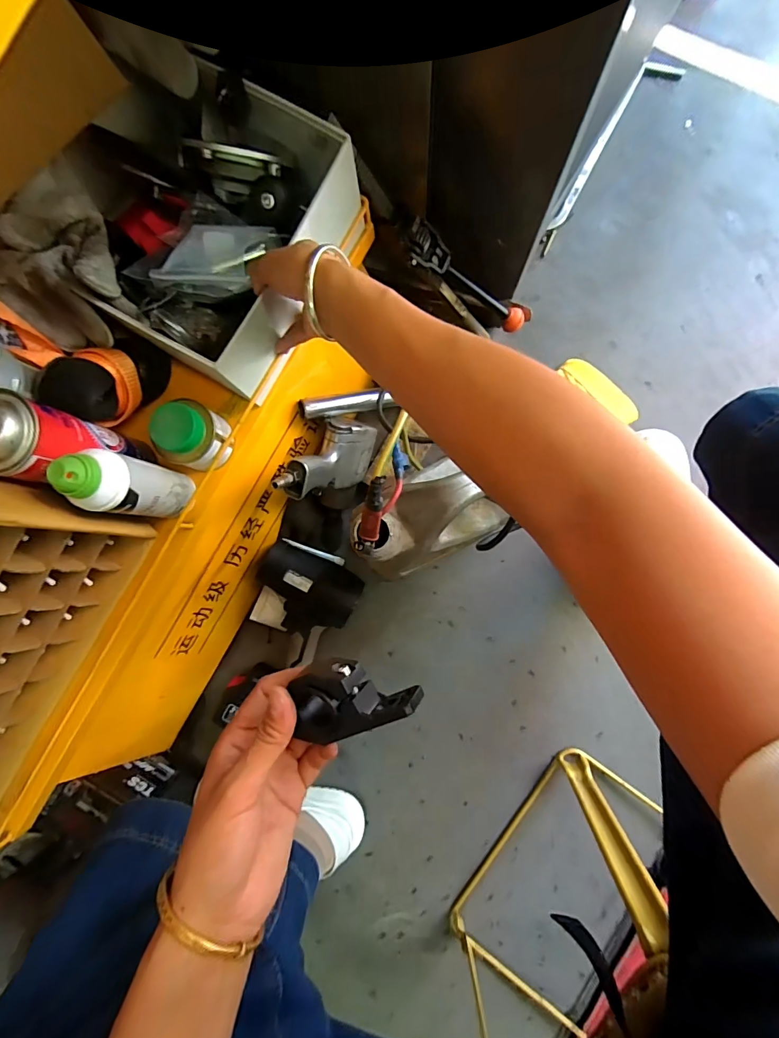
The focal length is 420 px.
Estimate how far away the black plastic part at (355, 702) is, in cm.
23.3
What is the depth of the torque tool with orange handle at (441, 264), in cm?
55.1
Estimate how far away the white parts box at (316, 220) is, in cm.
41.7
